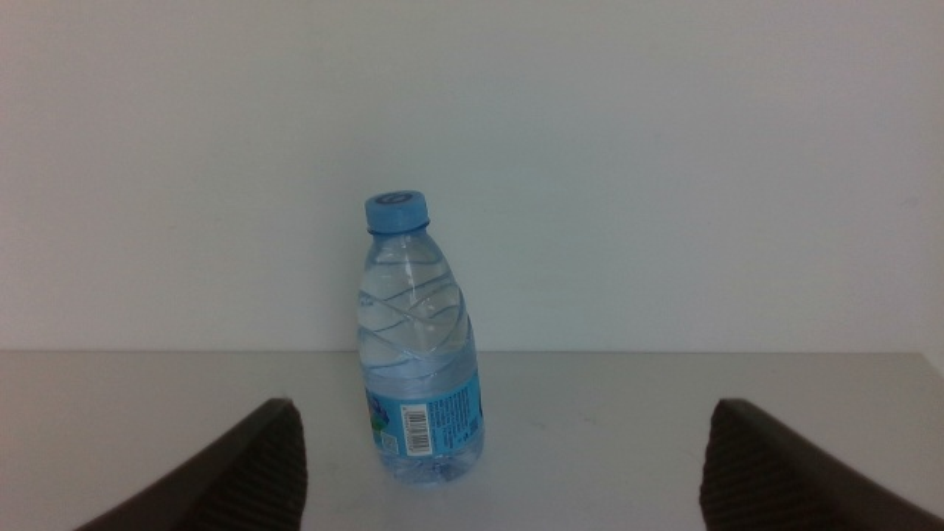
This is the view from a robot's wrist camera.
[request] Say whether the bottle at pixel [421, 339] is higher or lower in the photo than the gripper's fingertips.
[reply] higher
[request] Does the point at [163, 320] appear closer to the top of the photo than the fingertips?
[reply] yes
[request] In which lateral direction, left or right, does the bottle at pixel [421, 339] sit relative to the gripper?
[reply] left
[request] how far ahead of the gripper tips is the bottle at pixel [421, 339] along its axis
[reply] ~22.9cm
